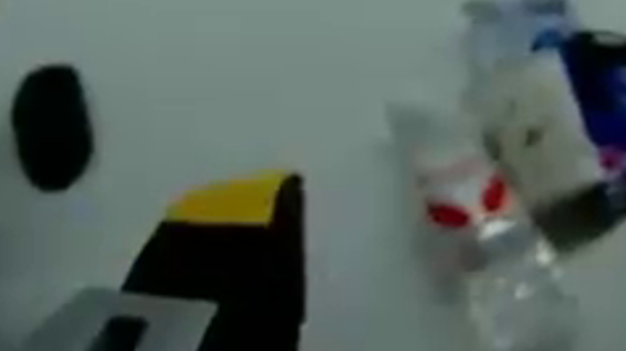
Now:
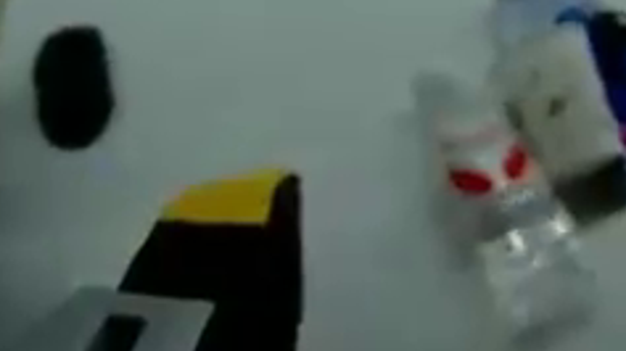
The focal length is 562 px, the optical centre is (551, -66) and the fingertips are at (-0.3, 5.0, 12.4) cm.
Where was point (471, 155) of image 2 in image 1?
[448, 188]
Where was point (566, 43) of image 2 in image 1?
[543, 71]
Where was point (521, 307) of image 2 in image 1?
[504, 338]
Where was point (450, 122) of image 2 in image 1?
[426, 155]
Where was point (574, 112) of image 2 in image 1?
[551, 141]
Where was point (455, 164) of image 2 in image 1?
[432, 198]
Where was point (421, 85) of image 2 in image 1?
[397, 117]
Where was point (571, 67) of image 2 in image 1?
[549, 95]
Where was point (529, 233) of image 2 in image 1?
[511, 264]
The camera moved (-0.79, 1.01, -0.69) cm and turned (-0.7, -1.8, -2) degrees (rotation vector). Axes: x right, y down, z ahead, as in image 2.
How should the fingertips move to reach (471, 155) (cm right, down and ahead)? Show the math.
Same point in image 1: (448, 188)
Lens distortion: too large to triangulate
Depth by eye ≈ 28.7 cm
Right of the camera ≈ -4.4 cm
Down from the camera ≈ 12.0 cm
Offset = (right, down, depth) - fingertips = (-4.4, 12.0, 28.7) - (-0.3, 5.0, 12.4) = (-4.1, 7.0, 16.3) cm
Would the fingertips close on that exact spot? no
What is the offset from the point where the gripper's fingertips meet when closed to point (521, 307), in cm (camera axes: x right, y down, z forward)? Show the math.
Same point in image 1: (504, 338)
Lens distortion: too large to triangulate
Depth by eye ≈ 25.9 cm
Right of the camera ≈ -1.6 cm
Down from the camera ≈ 20.5 cm
Offset = (right, down, depth) - fingertips = (-1.6, 20.5, 25.9) - (-0.3, 5.0, 12.4) = (-1.3, 15.5, 13.5) cm
Would the fingertips close on that exact spot? no
